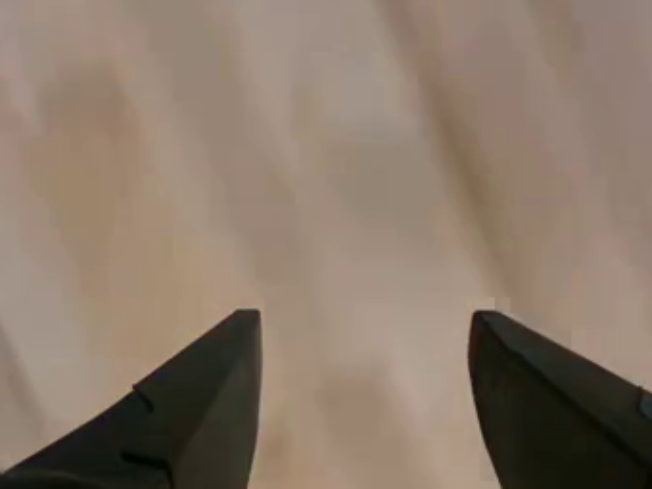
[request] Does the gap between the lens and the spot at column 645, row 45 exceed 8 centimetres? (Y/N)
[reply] Y
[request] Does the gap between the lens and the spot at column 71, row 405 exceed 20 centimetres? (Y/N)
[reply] Y
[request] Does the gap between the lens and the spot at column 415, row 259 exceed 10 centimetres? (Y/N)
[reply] Y
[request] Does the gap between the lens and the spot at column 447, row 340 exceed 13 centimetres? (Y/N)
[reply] Y
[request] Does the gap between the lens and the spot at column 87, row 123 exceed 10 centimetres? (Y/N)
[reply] Y
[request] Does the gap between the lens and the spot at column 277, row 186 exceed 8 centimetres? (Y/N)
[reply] Y
